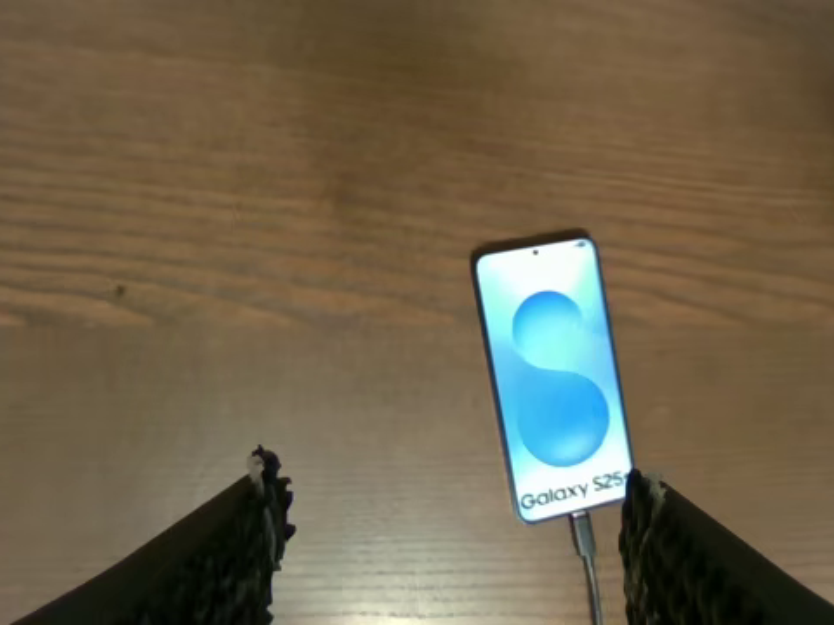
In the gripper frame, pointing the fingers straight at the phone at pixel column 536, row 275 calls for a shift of 44 mm to the right and 50 mm down.
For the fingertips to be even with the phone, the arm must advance 227 mm.
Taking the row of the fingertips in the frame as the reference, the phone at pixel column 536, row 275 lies above it.
